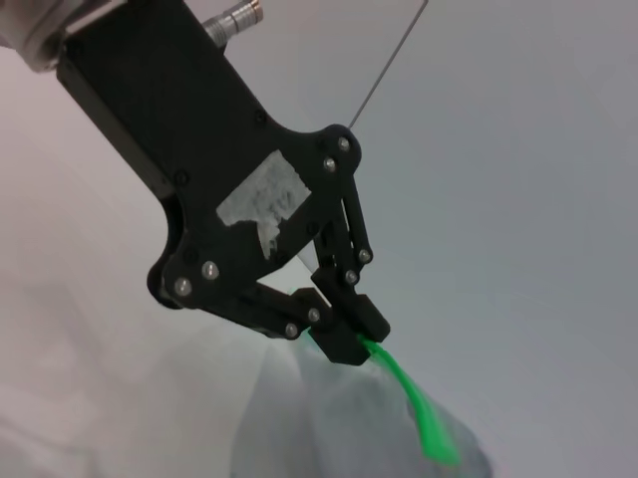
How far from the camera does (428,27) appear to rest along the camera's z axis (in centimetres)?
51.6

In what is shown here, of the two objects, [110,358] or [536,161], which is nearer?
[110,358]

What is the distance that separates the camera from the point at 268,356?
41.8cm

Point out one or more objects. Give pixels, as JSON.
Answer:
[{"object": "green zipper", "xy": [418, 410]}, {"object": "bag", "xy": [329, 429]}]

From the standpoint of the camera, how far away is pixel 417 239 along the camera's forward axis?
53.2cm

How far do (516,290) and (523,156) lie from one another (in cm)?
10.2

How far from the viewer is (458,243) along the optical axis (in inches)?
19.80

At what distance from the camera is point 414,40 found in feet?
1.727

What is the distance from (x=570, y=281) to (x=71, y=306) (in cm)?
33.4

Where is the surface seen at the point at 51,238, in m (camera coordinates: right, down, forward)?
(-0.174, -0.001, 0.385)

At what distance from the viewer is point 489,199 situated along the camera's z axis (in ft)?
1.581

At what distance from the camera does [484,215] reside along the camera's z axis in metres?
0.485

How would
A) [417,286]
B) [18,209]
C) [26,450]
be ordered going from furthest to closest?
[417,286], [18,209], [26,450]

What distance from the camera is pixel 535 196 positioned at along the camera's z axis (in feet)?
1.494

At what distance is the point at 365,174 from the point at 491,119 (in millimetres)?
137

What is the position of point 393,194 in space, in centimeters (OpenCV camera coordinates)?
(6.2, -4.2, 55.1)

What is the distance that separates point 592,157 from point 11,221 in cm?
38.7

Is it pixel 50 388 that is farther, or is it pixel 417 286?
pixel 417 286
